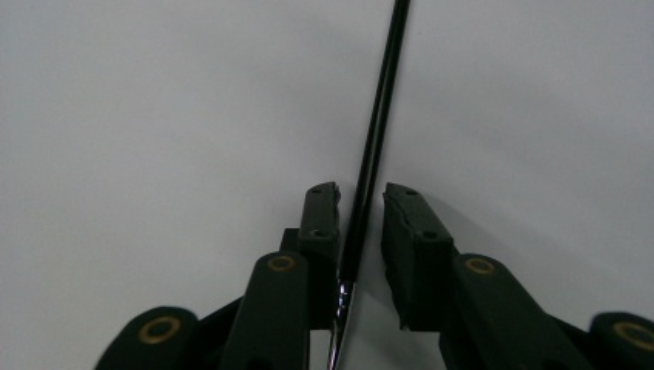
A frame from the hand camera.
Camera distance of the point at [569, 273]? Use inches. 4.0 in
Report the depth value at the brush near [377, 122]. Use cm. 11.8 cm
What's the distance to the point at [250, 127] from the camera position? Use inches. 4.8 in
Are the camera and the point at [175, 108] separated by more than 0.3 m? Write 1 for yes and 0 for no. 0
